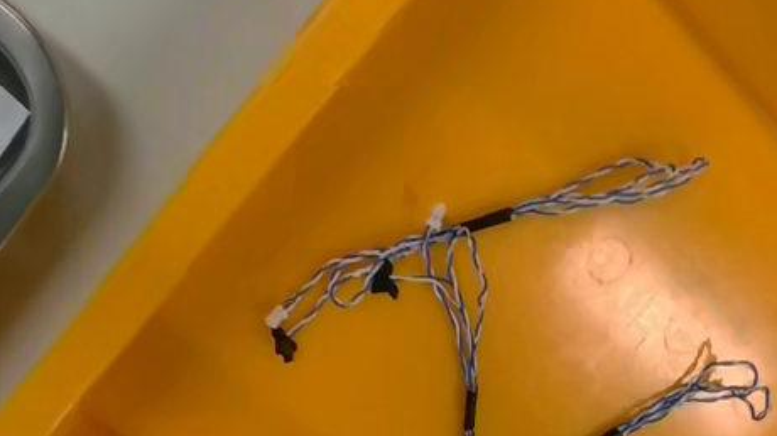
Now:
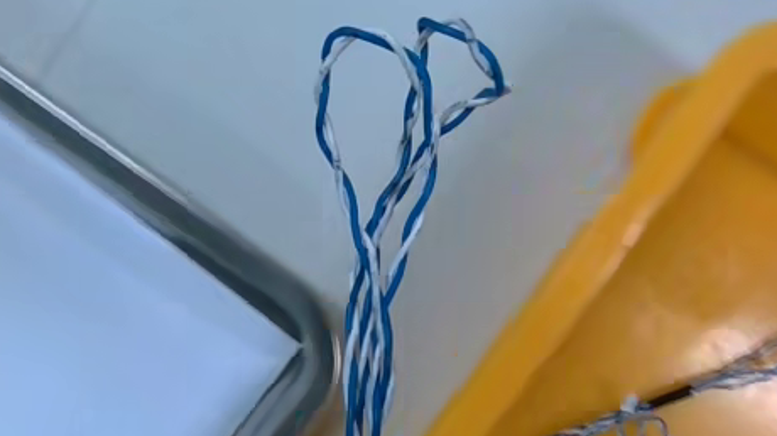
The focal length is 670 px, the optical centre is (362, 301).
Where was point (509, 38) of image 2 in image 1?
out of view
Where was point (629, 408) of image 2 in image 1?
[434, 222]
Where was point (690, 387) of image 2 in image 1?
[510, 209]
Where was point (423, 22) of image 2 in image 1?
out of view
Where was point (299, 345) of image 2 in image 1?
[27, 114]
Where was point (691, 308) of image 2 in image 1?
[515, 112]
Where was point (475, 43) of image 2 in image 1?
out of view
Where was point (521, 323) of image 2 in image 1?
[278, 63]
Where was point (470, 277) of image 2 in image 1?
[255, 50]
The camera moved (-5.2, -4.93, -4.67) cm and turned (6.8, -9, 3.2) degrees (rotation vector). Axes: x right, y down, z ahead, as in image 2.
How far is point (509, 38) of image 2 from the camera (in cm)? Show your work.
Same point in image 1: out of view, so can't triangulate
Estimated depth ≈ 28.1 cm
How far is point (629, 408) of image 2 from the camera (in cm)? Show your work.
Same point in image 1: (434, 222)
Lens distortion: small
Without the rotation = (434, 222) rotated by (-6.8, 9, -3.2) degrees = (540, 294)
Disparity in y = 294 − 408 = -114 px
Pixels from centre = 294 − 301 = -7 px
Depth = (focal length × move down − pixels from centre × move ahead) ÷ disparity = (670 × (-4.93) − (-7) × (-4.67)) ÷ (-114) = (-3303.1 − 32.69) ÷ (-114) = -3335.79 ÷ (-114) = 29.3 cm
